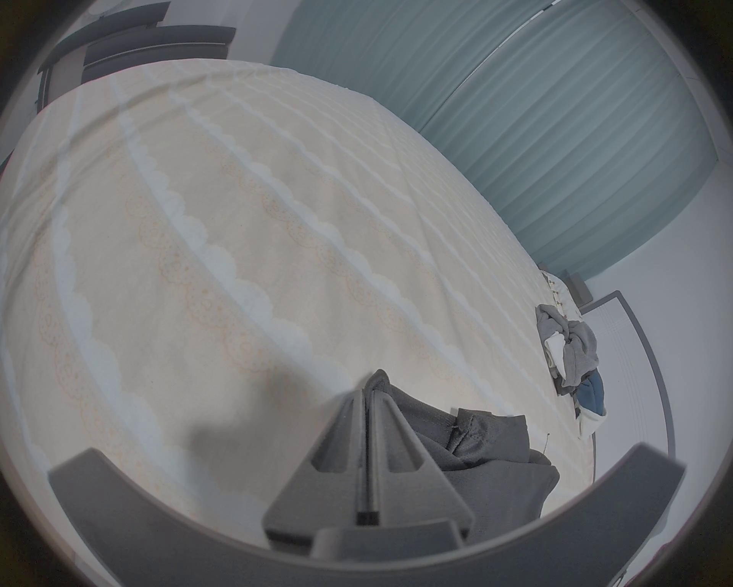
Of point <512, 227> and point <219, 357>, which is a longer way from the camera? point <512, 227>
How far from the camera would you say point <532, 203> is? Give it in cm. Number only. 102.2
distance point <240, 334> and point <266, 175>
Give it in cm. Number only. 13.0
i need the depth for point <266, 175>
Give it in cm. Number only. 13.8
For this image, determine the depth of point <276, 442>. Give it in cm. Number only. 7.0
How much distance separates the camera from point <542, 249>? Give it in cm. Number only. 117.4
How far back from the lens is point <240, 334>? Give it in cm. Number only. 8.3
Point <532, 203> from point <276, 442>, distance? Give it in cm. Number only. 165.9
